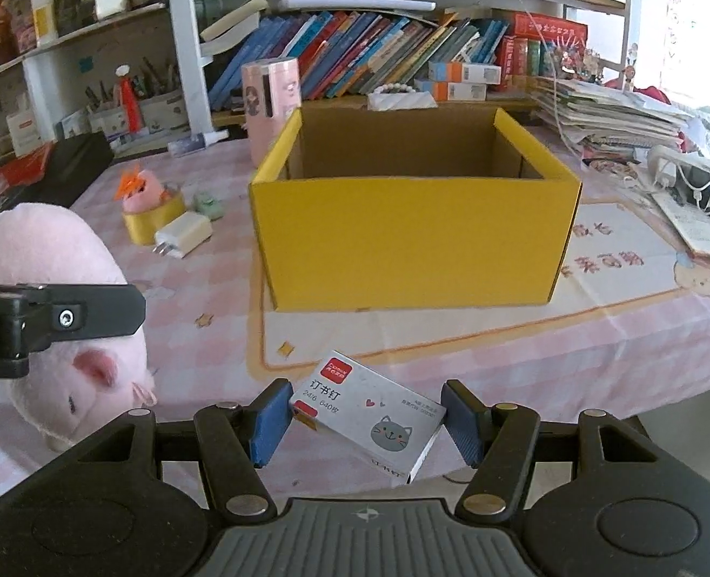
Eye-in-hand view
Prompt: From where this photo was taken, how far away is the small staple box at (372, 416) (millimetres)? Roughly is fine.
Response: 120

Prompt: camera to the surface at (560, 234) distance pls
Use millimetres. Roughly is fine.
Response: 281

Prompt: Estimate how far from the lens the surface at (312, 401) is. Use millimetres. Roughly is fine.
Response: 124

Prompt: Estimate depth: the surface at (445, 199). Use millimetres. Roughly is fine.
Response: 265

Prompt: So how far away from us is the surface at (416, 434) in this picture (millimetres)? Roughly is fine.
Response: 116

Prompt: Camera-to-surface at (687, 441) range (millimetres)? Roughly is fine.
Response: 745

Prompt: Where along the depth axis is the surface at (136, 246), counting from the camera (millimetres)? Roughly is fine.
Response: 434

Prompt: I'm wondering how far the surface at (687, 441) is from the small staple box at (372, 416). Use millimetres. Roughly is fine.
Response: 1140

